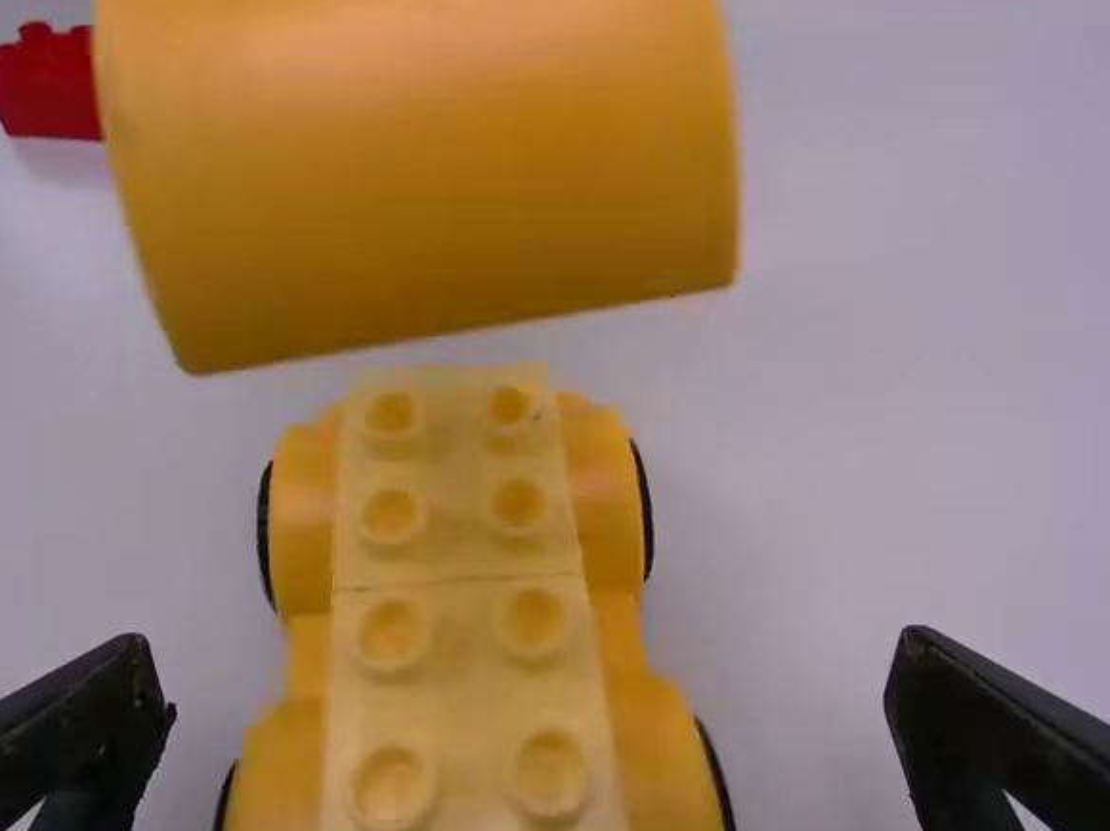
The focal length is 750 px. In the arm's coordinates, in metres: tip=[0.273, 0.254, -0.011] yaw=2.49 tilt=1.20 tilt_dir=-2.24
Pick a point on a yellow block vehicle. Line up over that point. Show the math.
Yellow block vehicle: pixel (455, 516)
Going straight down, the gripper lands at: (525, 675)
Error right in the image ≈ -0.009 m
Error up in the image ≈ 0.016 m
Image right, in the arm's axes = (cos(yaw), sin(yaw)) = (cos(2.49), sin(2.49)) = (-0.795, 0.606)
Image up, in the arm's axes = (-sin(yaw), cos(yaw)) = (-0.606, -0.795)
Move = error right × image right + error up × image up = -0.009 × (-0.795, 0.606) + 0.016 × (-0.606, -0.795) = (-0.003, -0.018) m
New position = tip + move = (0.273, 0.254) + (-0.003, -0.018) = (0.270, 0.236) m
Length of the move = √((-0.003)² + (-0.018)²) = 0.018 m
Already lined up (within 0.02 m)? 0.018 < 0.02, so yes
